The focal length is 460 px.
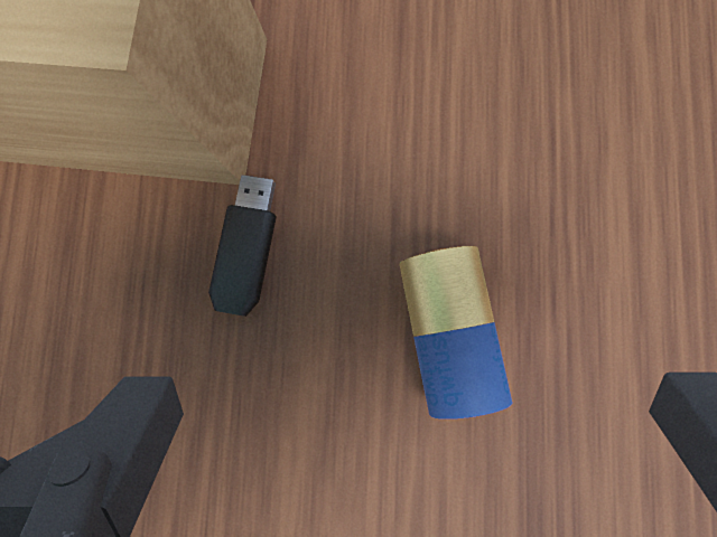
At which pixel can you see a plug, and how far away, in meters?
[243, 247], 0.162 meters

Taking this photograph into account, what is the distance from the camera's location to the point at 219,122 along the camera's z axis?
0.145 m

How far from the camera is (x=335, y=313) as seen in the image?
16.5cm

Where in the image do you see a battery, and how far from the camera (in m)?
[455,333], 0.136 m

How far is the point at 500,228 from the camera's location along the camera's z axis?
0.165 metres

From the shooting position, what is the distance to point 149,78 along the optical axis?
0.105 m

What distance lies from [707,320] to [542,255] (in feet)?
0.190

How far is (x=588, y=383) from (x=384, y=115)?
0.119 meters

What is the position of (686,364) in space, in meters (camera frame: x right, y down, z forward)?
(0.110, 0.032, 0.155)

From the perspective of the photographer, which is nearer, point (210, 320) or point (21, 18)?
point (21, 18)

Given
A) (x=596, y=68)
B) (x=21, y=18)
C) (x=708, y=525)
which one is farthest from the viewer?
(x=596, y=68)

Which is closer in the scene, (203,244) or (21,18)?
(21,18)

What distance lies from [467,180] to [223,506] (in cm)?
14.4

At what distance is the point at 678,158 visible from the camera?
164 millimetres

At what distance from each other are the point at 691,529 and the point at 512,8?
19.1 centimetres

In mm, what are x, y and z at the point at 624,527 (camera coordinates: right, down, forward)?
(86, 84, 149)

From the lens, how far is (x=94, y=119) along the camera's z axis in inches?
4.96

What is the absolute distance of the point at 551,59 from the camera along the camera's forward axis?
17.2cm

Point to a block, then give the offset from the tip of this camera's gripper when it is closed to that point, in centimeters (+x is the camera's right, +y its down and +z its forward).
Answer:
[131,85], offset (-6.0, -6.3, 2.5)

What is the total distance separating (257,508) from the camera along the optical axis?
0.520 feet
